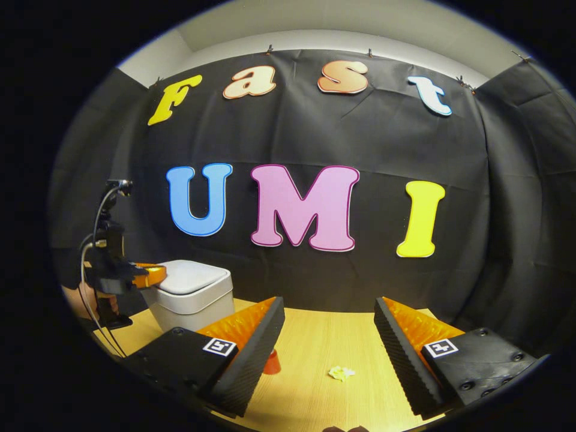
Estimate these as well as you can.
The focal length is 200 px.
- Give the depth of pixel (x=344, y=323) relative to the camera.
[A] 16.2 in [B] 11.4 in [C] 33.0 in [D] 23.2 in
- [D] 23.2 in
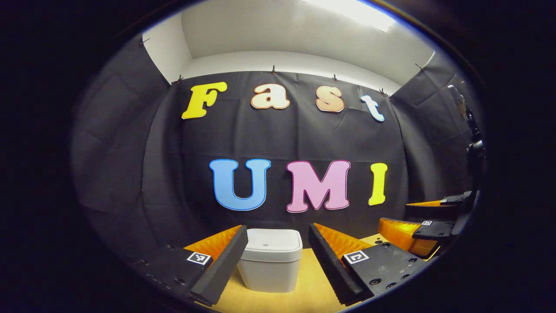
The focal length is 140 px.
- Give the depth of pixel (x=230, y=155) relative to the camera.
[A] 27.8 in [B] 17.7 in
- [A] 27.8 in
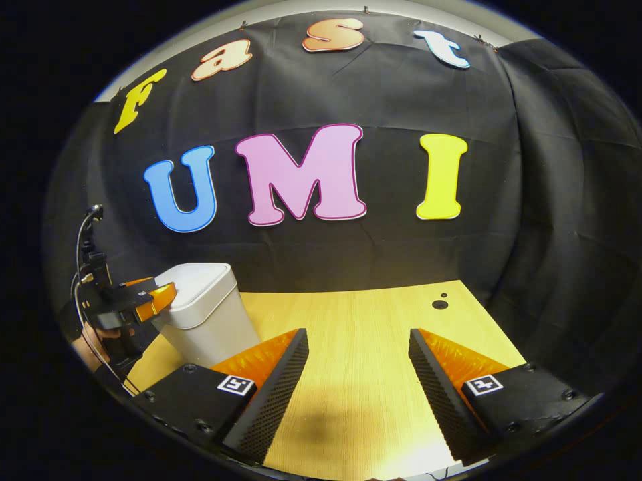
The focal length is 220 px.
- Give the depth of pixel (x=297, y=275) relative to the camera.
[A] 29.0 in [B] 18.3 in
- [A] 29.0 in
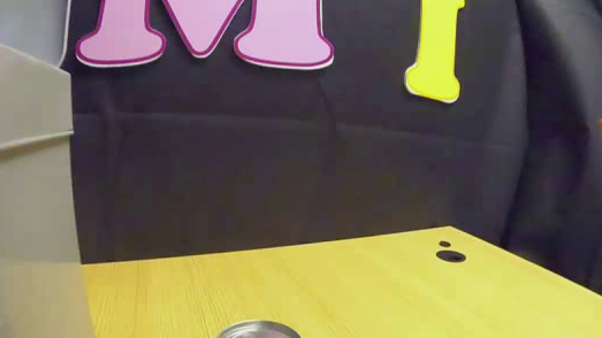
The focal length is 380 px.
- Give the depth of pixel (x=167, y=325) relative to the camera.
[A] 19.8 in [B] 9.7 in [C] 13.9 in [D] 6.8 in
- [C] 13.9 in
